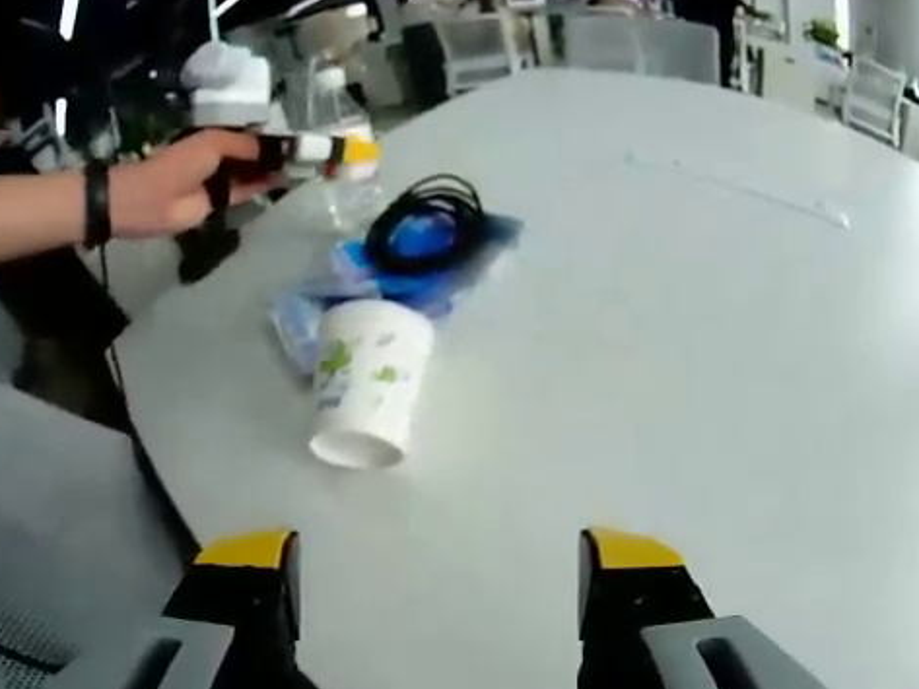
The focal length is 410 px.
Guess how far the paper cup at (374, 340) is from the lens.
roughly 224 mm
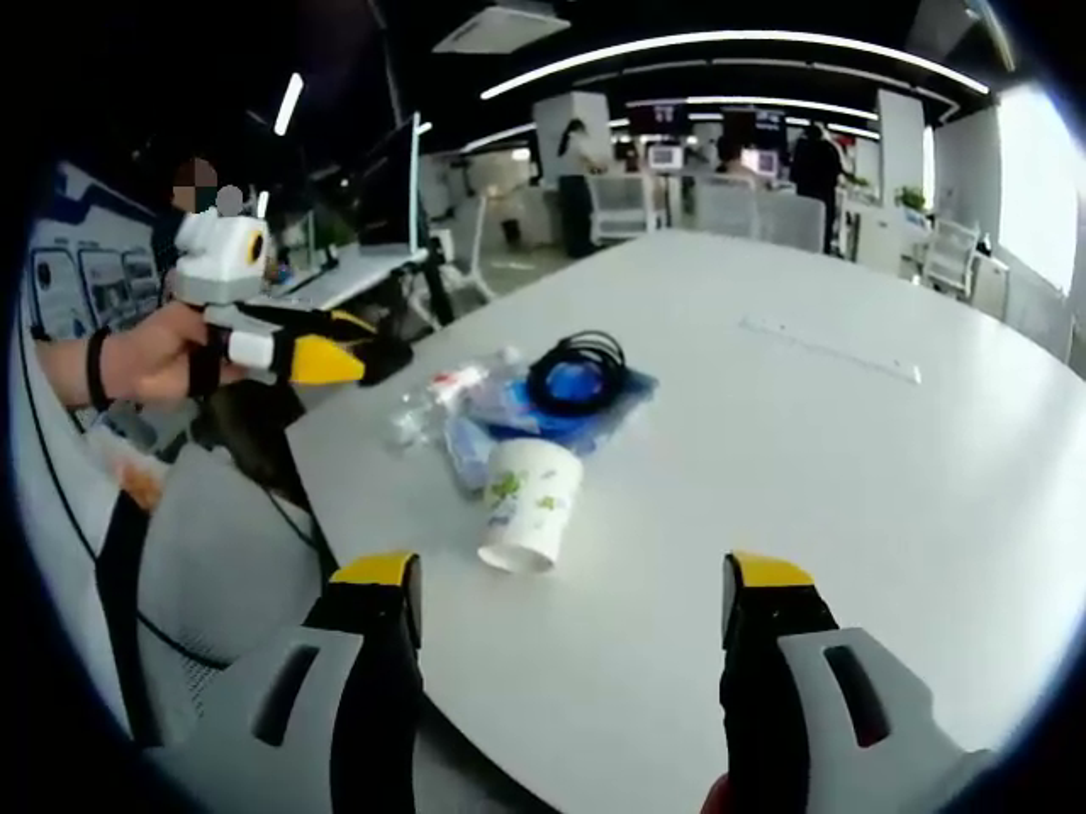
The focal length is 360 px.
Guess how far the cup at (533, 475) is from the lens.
roughly 241 mm
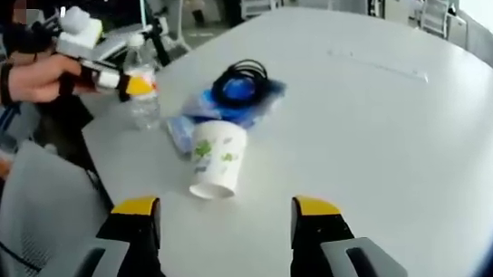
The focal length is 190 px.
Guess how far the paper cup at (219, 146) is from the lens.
roughly 218 mm
